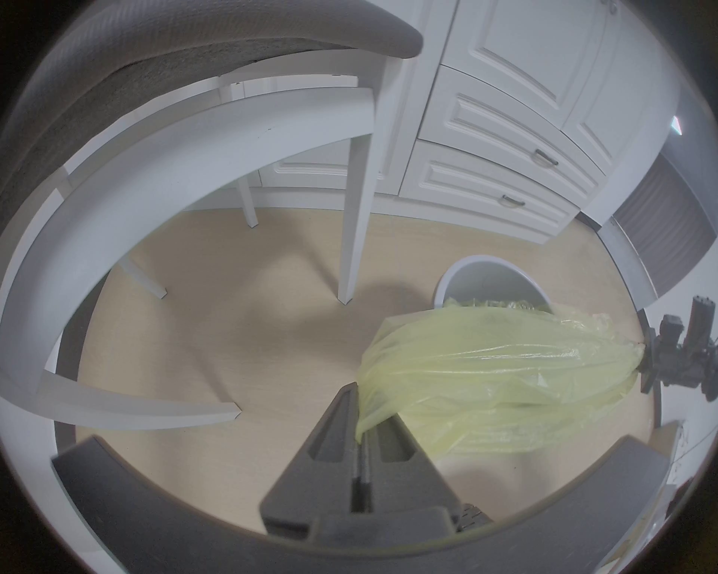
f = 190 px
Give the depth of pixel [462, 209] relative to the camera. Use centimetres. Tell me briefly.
The scene depth at pixel [462, 209] is 58.1 centimetres.
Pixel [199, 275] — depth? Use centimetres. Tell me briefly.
The distance between the lens and pixel [199, 275] is 42.2 centimetres.
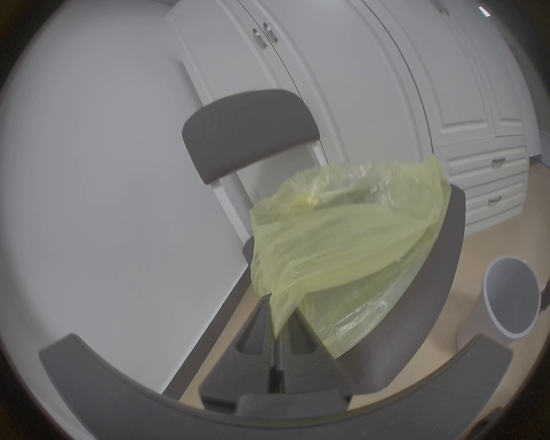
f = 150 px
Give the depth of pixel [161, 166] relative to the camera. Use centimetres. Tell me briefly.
The scene depth at pixel [161, 166] is 54.1 centimetres.
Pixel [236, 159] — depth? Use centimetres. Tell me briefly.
The distance between the lens and pixel [236, 159] is 34.4 centimetres.
